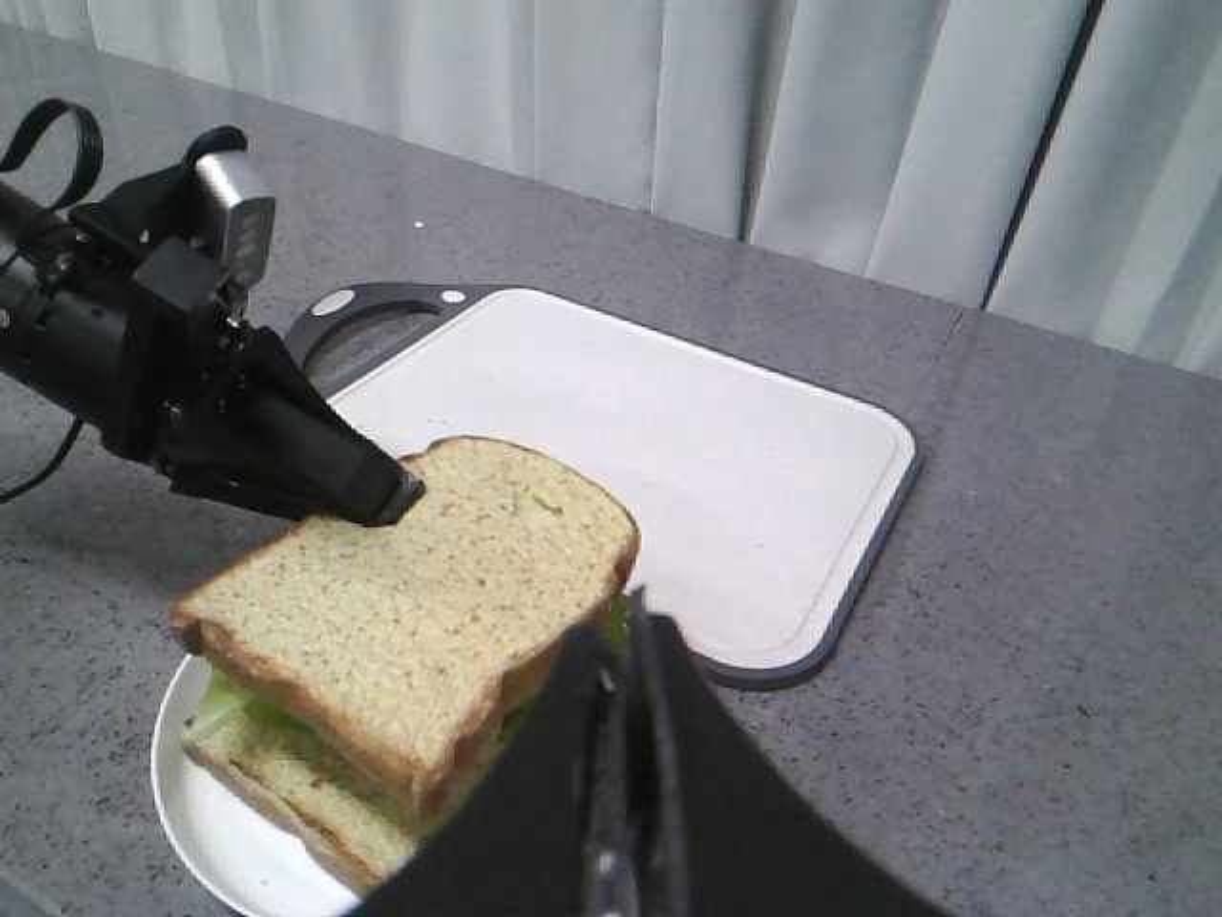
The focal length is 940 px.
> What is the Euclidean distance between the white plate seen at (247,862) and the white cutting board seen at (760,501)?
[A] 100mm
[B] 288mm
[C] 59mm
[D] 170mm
B
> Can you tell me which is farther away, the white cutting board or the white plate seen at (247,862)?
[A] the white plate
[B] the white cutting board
B
